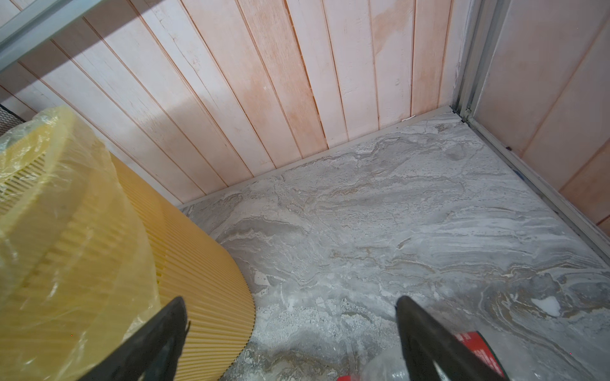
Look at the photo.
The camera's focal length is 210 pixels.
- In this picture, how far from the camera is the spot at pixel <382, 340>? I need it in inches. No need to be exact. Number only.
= 11
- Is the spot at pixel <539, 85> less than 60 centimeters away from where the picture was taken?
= Yep
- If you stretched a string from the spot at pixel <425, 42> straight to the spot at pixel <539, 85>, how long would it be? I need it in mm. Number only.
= 169
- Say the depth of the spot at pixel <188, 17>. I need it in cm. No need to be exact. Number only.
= 31
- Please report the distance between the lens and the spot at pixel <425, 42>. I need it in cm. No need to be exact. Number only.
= 36
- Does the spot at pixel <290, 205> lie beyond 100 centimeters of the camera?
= Nope
